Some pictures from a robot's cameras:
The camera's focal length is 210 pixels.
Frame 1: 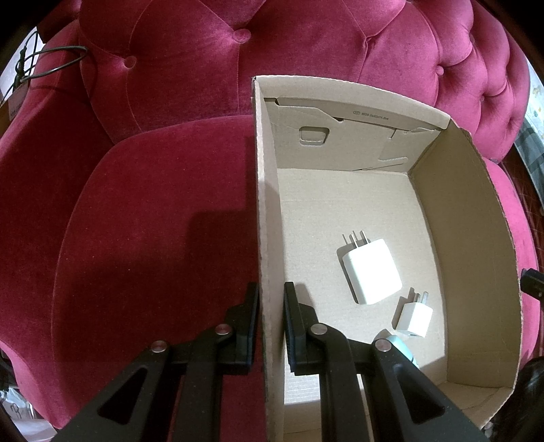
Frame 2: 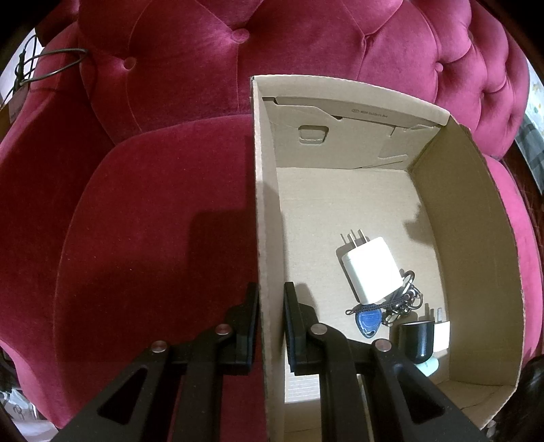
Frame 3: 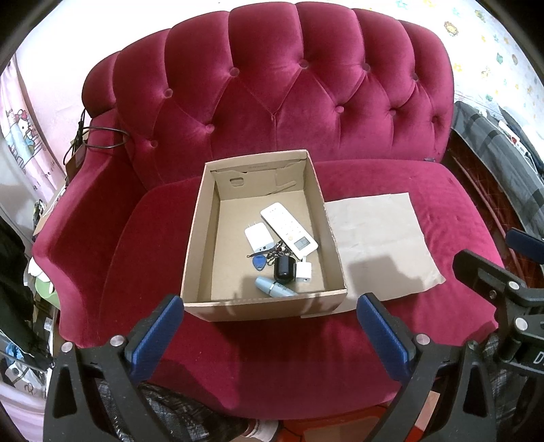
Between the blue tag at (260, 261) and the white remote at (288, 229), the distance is 8.3 cm.
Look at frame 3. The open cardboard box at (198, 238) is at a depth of 33.4 cm.
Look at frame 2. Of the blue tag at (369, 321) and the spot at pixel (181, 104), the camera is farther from the spot at pixel (181, 104).
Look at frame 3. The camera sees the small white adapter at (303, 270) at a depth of 35.0 cm.
